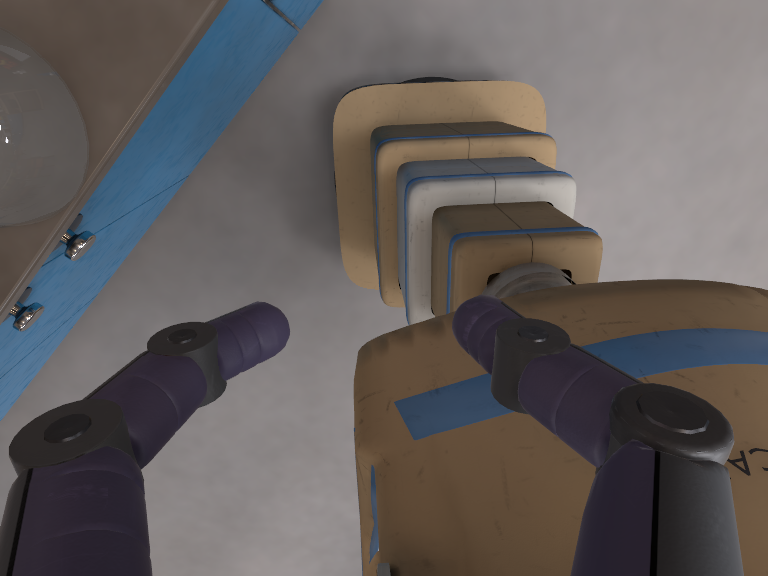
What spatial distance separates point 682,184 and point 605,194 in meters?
0.233

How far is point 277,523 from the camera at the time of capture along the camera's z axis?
1857 millimetres

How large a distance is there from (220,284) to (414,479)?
4.179 ft

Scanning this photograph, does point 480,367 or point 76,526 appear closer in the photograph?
point 76,526

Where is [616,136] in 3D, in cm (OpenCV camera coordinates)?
(65.6, -42.7, 130.4)

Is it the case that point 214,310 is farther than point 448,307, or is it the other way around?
point 214,310

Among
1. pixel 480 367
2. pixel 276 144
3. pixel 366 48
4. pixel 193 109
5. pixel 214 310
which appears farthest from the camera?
pixel 214 310

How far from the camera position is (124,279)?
1385mm

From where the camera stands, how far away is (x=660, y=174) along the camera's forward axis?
4.457ft

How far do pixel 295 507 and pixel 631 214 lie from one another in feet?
5.271

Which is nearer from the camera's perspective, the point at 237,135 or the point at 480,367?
the point at 480,367

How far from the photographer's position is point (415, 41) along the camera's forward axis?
117.1 centimetres

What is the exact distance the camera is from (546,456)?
241 millimetres

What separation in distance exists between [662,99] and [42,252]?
145.3 cm

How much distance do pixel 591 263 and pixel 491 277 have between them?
0.119m

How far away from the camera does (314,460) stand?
1731 millimetres

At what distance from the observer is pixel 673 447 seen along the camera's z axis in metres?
0.076

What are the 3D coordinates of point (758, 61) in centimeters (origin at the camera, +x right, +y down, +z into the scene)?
(100.9, -61.0, 124.5)

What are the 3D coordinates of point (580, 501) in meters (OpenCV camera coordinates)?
(0.093, 0.101, 0.219)

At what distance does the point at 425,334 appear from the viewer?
34.3 centimetres

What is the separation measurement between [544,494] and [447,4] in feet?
4.001

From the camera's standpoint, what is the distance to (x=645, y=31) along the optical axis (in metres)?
1.197

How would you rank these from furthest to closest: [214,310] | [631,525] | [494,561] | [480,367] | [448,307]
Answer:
1. [214,310]
2. [448,307]
3. [480,367]
4. [494,561]
5. [631,525]
